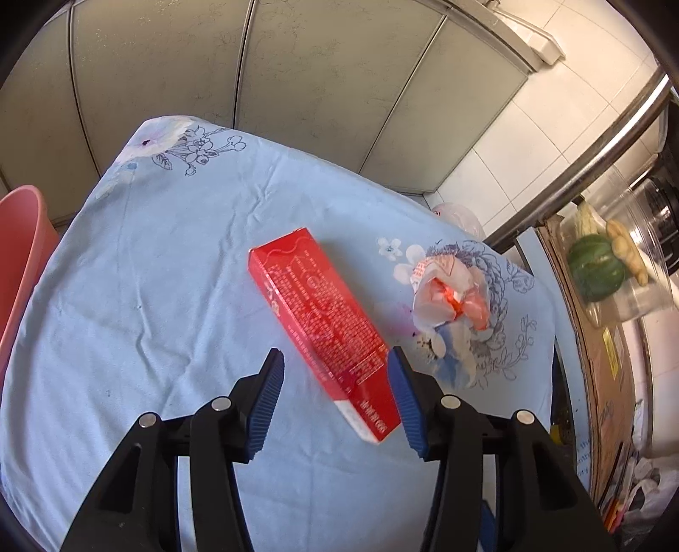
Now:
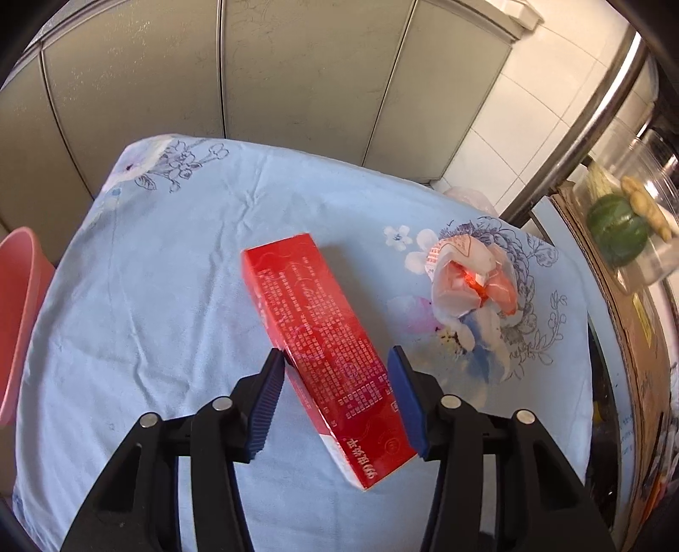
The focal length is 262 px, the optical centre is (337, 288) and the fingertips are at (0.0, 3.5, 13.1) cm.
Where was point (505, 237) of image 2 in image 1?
[486, 260]
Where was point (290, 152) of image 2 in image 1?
[303, 155]
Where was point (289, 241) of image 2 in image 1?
[293, 235]
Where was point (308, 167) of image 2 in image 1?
[319, 172]
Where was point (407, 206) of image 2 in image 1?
[402, 221]
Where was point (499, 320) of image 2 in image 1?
[470, 334]
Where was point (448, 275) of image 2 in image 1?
[430, 289]
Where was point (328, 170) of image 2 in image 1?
[336, 178]
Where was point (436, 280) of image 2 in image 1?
[419, 292]
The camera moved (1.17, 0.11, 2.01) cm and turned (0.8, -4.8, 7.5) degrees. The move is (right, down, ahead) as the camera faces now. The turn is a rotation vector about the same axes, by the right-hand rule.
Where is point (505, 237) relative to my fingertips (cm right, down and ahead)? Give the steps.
Match in image 1: (486, 260)
Lens distortion: too large to triangulate
Estimated depth ≈ 19.8 cm
Right of the camera ≈ 15.1 cm
Down from the camera ≈ -4.6 cm
Offset = (right, down, depth) − fingertips = (15.1, -4.6, 19.8) − (0.0, 3.5, 13.1) = (15.1, -8.1, 6.7) cm
Is that point where the fingertips would close? no
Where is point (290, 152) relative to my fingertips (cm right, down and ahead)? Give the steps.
Match in image 1: (303, 155)
Lens distortion: large, but it mostly cancels out here
Corrected for the turn = (303, 155) rotated by (-0.8, 4.8, -7.5) degrees = (309, 165)
Disparity in x = 309 − 290 = 19 px
Pixels from centre = 309 − 337 = -28 px
Depth = (focal length × move right − pixels from centre × move ahead) ÷ disparity = (262 × 1.17 − (-28) × 2.01) ÷ 19 = (306.54 − (-56.28)) ÷ 19 = 362.82 ÷ 19 = 19.1 cm
Right of the camera ≈ -3.9 cm
Down from the camera ≈ -11.1 cm
Offset = (right, down, depth) − fingertips = (-3.9, -11.1, 19.1) − (0.0, 3.5, 13.1) = (-3.9, -14.6, 6.0) cm
Is that point where the fingertips would close? no
